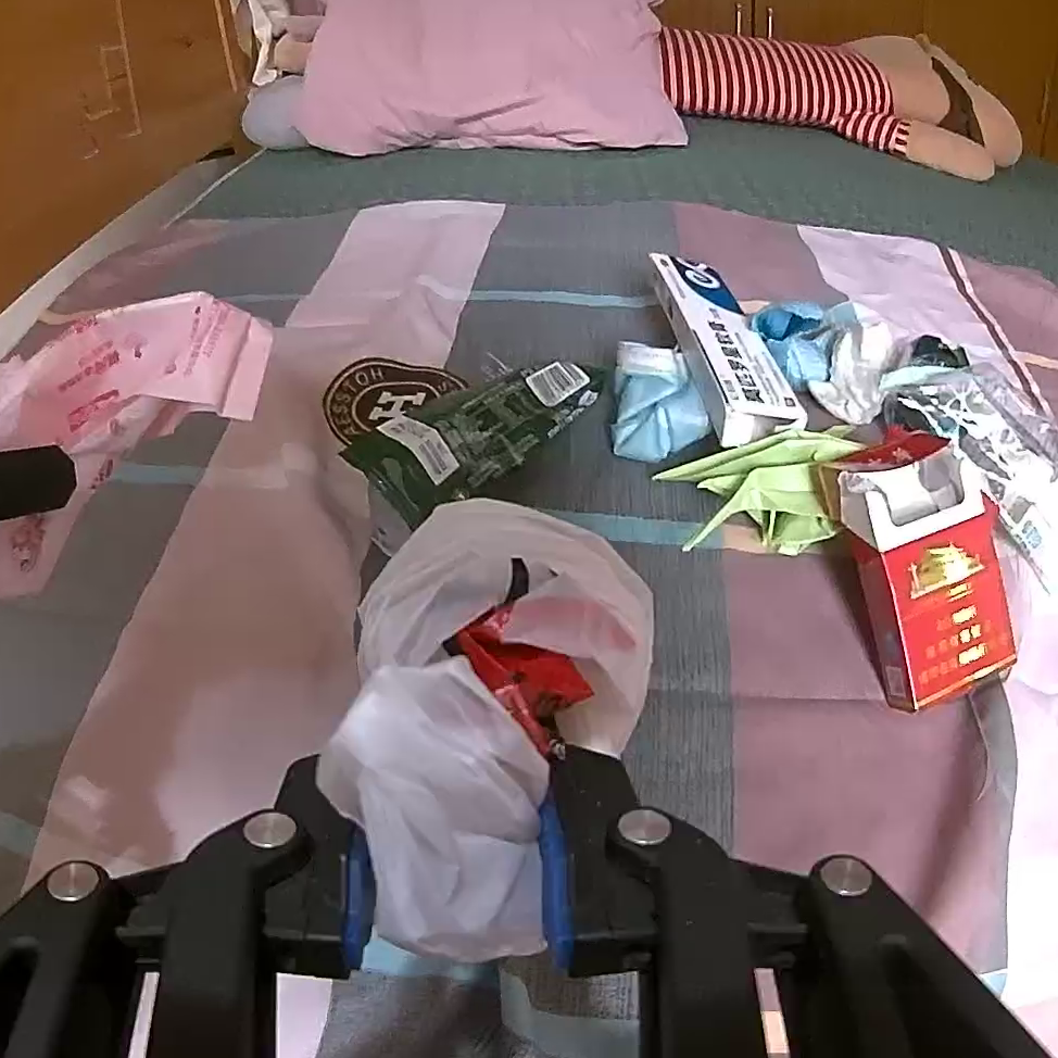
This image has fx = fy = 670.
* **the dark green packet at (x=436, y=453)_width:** 4cm
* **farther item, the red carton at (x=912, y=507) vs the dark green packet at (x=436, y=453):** the dark green packet
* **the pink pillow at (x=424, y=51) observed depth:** 70cm
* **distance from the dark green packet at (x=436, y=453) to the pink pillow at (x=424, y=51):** 72cm
